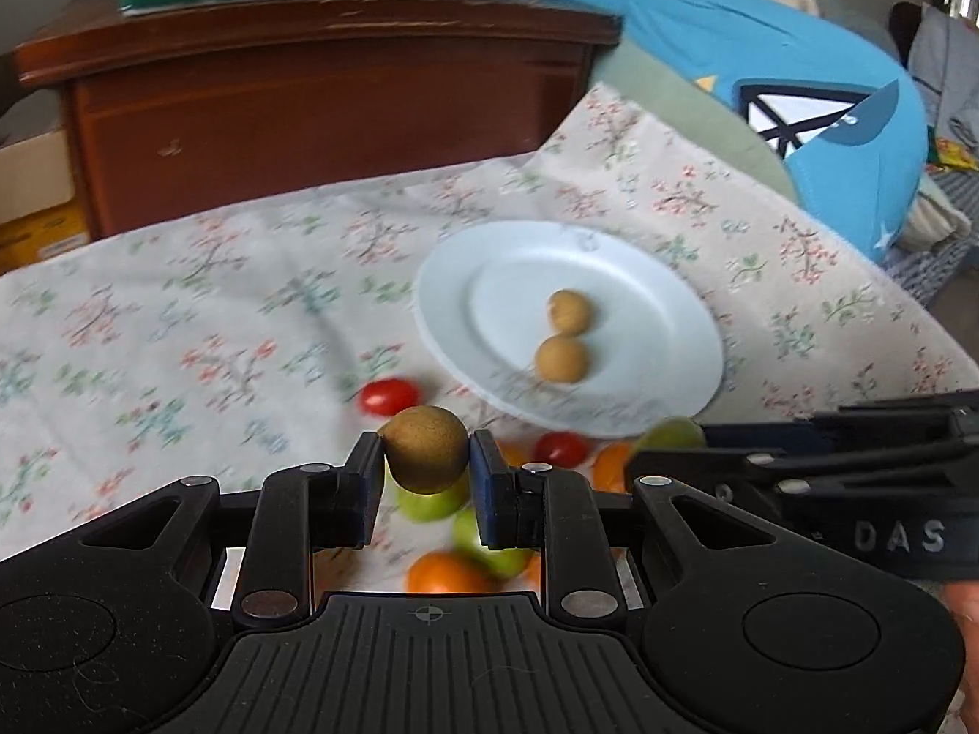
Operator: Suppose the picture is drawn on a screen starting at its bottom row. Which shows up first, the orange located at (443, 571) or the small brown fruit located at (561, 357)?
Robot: the orange
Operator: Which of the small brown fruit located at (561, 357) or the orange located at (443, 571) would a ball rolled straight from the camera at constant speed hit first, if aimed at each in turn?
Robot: the orange
